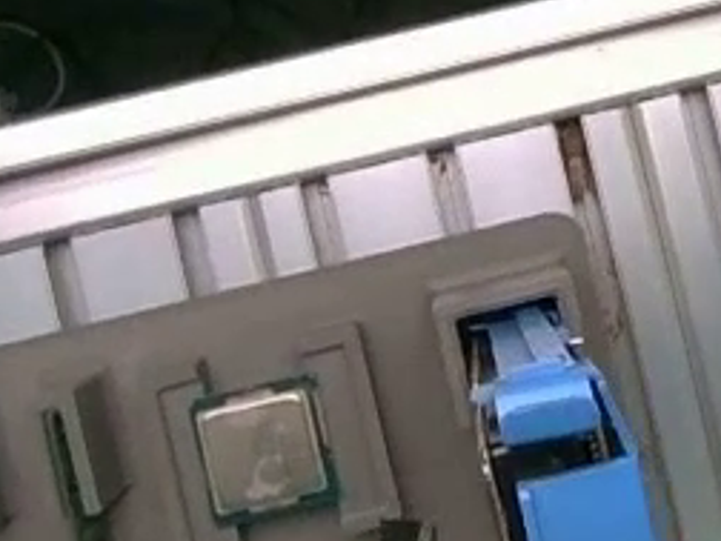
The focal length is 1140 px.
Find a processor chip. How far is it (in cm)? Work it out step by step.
Position in the image: (258, 436)
Edge pixels: (248, 392), (277, 512)
Apparent size = √((277 - 248)² + (512 - 392)²) = 123 px
Physical size ≈ 3.5 cm
Distance from the camera = focal length × physical size / apparent size = 1140 × 3.5 / 123 = 32.4 cm
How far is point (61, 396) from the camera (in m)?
0.310
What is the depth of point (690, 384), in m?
0.348
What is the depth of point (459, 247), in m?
0.339
